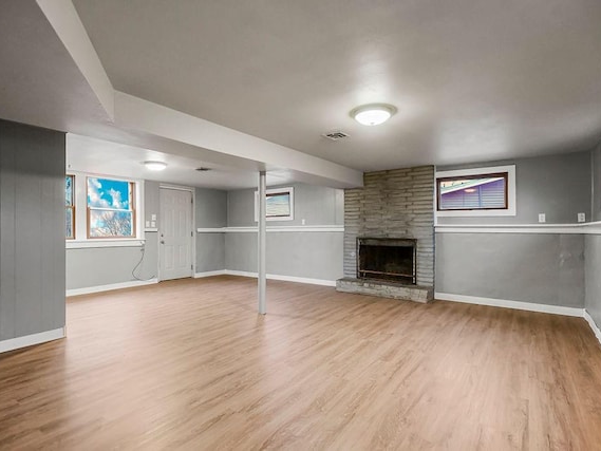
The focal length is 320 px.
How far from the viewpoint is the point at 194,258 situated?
26.1 ft

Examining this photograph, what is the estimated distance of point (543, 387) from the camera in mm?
2483

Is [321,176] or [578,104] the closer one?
[578,104]

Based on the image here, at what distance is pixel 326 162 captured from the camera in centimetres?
509

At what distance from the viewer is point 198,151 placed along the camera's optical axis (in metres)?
3.32

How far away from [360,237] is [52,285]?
477 centimetres

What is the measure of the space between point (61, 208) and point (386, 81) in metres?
3.51

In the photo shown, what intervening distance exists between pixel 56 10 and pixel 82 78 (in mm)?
483

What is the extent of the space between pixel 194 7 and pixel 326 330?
3329 mm

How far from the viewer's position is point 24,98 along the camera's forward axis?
2074 mm

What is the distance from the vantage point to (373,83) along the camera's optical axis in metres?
2.42

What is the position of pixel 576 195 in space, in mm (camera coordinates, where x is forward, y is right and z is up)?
(4524, 3842, 411)

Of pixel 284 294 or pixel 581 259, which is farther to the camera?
pixel 284 294

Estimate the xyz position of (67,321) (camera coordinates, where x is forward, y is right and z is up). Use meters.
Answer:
(4.05, -3.04, -1.25)

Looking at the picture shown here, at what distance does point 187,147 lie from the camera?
316 cm

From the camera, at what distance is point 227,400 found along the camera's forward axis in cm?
220

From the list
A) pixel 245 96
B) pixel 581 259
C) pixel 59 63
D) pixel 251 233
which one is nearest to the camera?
pixel 59 63

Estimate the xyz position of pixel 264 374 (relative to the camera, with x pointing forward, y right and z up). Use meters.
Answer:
(2.62, -0.30, -1.23)

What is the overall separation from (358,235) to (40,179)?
4.91 m

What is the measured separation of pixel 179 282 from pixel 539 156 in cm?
711

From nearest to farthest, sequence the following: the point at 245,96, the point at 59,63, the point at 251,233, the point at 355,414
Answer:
the point at 59,63 → the point at 355,414 → the point at 245,96 → the point at 251,233

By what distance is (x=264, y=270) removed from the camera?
4.60 metres

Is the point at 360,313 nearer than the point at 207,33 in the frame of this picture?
No
